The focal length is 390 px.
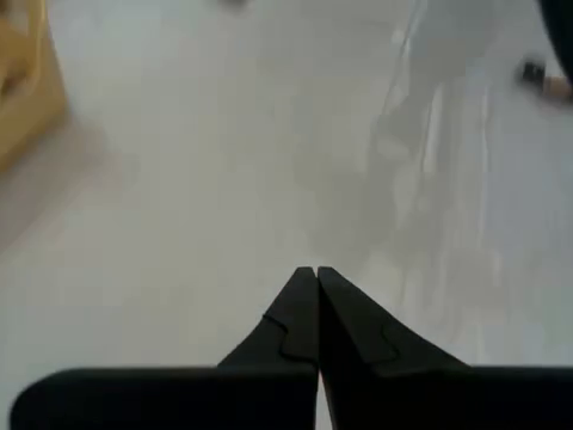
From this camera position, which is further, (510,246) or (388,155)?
(388,155)

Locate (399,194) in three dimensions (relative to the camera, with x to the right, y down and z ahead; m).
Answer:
(0.065, -0.012, 0.224)

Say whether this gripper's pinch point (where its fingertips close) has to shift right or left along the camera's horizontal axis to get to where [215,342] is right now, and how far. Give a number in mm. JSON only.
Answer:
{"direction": "left", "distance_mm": 39}

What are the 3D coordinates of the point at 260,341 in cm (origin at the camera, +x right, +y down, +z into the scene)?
(-0.4, 2.1, 6.5)

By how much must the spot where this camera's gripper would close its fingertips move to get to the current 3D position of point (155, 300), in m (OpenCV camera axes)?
(-0.068, 0.019, 0.066)

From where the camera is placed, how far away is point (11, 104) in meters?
0.20

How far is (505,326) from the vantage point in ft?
0.62

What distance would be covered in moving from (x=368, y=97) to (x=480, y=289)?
5.62 inches

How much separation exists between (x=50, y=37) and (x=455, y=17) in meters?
0.31

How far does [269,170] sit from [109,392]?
0.633 feet

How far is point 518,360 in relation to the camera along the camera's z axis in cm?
18.0

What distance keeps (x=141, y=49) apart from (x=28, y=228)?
0.488 ft

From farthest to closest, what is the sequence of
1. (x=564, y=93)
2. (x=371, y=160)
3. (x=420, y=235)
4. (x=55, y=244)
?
(x=564, y=93) → (x=371, y=160) → (x=420, y=235) → (x=55, y=244)

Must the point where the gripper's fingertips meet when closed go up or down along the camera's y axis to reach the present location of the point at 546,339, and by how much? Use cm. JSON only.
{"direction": "down", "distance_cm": 4.0}

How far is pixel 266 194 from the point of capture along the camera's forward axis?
0.21 metres

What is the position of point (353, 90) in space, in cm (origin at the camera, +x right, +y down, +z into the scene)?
(4.6, -8.6, 26.8)

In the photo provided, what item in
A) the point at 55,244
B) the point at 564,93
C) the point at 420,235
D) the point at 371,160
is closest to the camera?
the point at 55,244

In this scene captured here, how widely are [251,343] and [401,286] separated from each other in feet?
0.47

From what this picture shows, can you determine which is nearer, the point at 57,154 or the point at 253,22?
the point at 57,154

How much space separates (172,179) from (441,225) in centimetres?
15.1

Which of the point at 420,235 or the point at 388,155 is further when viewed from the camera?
the point at 388,155

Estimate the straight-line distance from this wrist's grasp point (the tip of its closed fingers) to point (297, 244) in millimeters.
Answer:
90

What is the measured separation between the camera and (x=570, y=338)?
188mm

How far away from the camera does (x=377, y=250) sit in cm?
20.3

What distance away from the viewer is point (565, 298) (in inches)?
7.87

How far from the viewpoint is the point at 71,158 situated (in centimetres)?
21.2

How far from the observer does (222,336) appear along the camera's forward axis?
0.17 m
